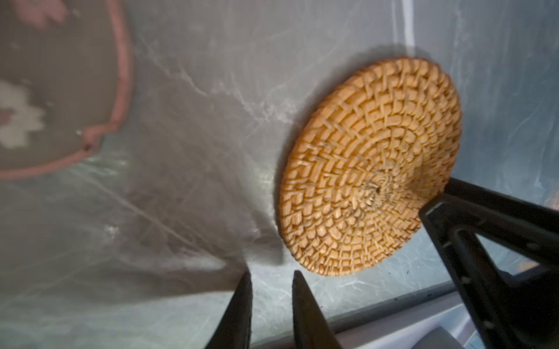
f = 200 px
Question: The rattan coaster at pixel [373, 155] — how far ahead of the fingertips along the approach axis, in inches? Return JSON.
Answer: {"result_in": 0.8}

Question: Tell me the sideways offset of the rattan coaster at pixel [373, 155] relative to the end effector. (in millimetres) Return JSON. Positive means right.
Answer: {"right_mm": 46}

